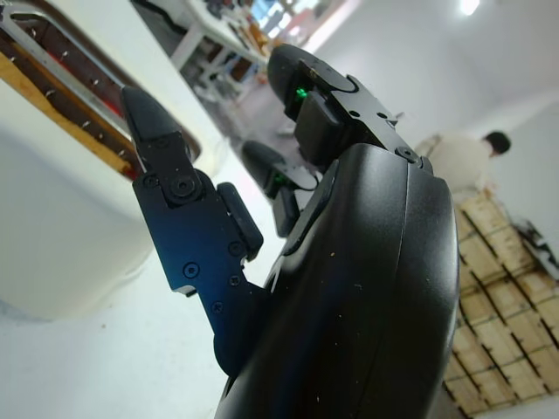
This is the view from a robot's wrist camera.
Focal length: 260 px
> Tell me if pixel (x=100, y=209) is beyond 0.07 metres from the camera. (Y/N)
Y
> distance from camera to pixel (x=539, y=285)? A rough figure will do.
~2.1 metres
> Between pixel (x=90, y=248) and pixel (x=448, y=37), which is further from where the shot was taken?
Pixel (x=448, y=37)
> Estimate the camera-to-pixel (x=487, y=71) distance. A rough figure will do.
~2.5 metres
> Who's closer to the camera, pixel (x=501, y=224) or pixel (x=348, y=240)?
Pixel (x=348, y=240)
